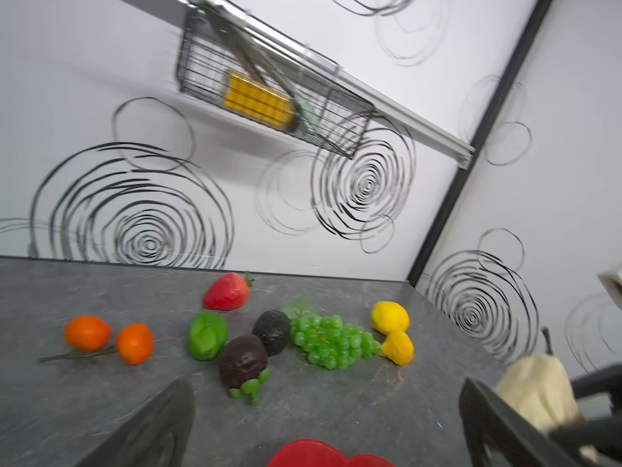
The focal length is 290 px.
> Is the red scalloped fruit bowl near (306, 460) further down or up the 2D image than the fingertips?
Down.
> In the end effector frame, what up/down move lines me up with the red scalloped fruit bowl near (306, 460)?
Down: 224mm.
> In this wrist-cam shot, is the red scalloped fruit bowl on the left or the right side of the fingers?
Left.
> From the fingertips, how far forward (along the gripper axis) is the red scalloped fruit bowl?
93mm.
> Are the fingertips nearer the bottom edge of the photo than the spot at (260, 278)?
Yes.
